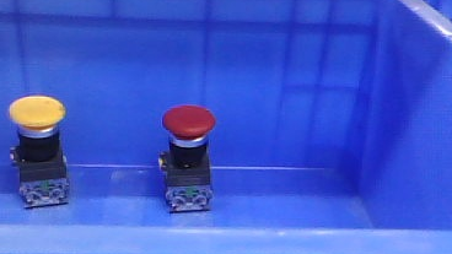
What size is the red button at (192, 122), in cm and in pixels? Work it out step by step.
True size ≈ 3.6 cm
Edges: (163, 122), (215, 122)
Size in the image = 215 − 163 = 52 px
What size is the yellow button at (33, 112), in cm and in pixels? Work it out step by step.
True size ≈ 3.6 cm
Edges: (9, 112), (64, 112)
Size in the image = 64 − 9 = 55 px
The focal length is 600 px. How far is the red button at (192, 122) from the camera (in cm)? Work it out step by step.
Depth = focal length × true size ÷ size in the image = 600 × 3.6 ÷ 52 = 41.5 cm
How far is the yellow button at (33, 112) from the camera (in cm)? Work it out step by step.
Depth = focal length × true size ÷ size in the image = 600 × 3.6 ÷ 55 = 39.3 cm
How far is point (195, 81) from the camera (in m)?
0.456
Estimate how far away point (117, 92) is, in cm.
45.7
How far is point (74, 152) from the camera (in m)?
0.482
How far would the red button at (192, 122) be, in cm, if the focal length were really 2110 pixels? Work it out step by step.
Depth = focal length × true size ÷ size in the image = 2110 × 3.6 ÷ 52 = 146.1 cm
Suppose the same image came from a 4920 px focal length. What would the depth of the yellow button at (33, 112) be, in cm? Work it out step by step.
Depth = focal length × true size ÷ size in the image = 4920 × 3.6 ÷ 55 = 322.0 cm
